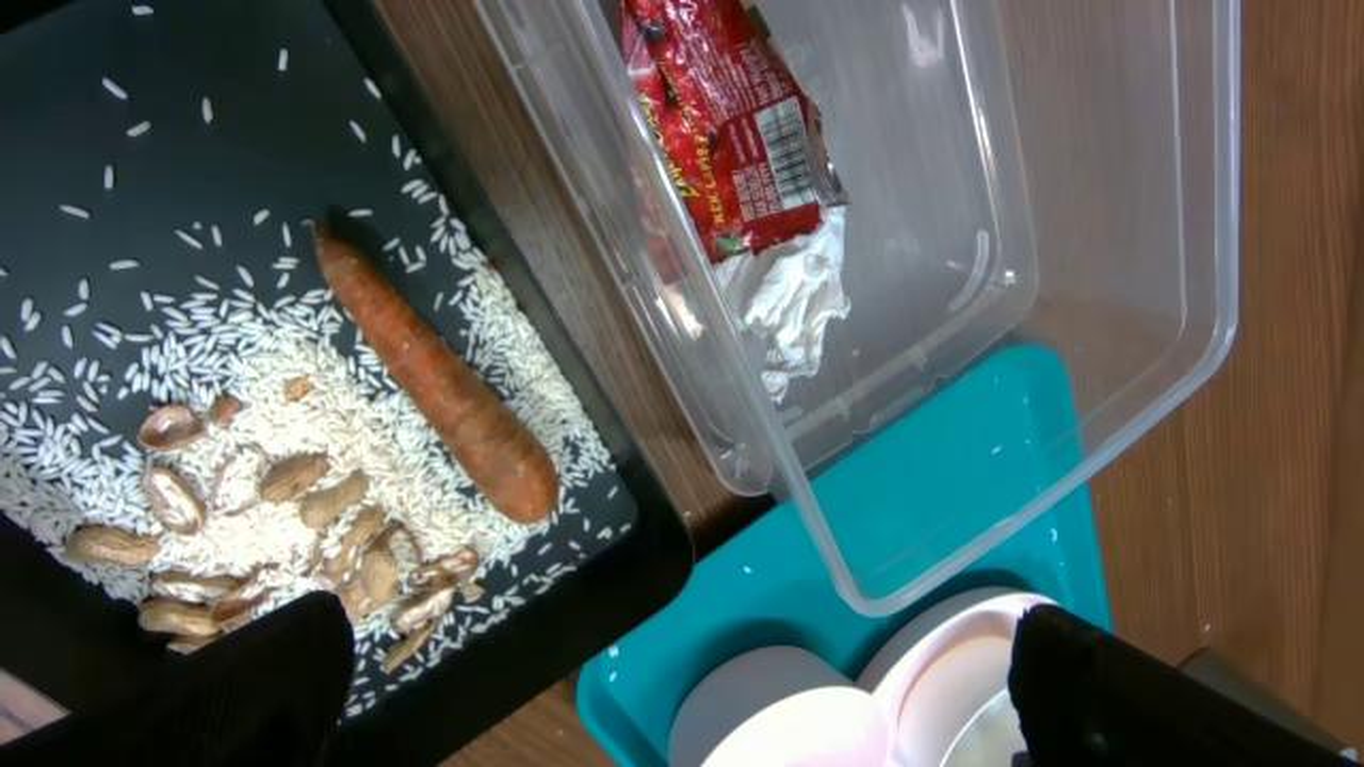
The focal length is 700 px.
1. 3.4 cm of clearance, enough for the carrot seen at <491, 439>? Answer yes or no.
Yes
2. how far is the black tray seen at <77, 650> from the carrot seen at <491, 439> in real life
About 15.0 cm
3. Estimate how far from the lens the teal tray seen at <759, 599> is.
About 35.5 cm
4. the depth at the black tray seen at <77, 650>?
About 22.7 cm
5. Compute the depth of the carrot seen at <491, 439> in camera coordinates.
About 24.4 cm
